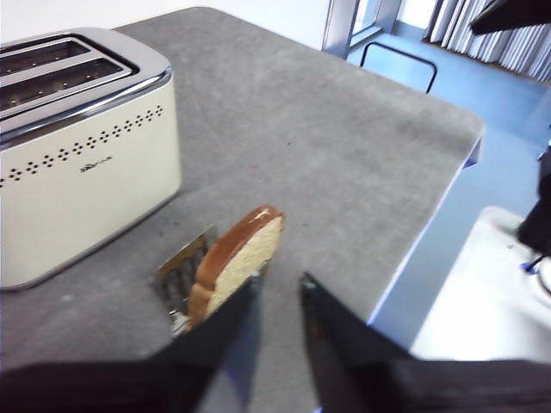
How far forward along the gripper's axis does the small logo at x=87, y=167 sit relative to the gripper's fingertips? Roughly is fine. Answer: 24 cm ahead.
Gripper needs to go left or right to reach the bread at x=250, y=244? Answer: The answer is left.
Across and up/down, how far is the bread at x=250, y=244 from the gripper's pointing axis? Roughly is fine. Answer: The gripper should go 3 cm left and 7 cm down.
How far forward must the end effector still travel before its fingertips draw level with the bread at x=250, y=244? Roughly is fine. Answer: Something like 17 cm.
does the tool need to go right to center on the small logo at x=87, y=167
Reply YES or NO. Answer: NO
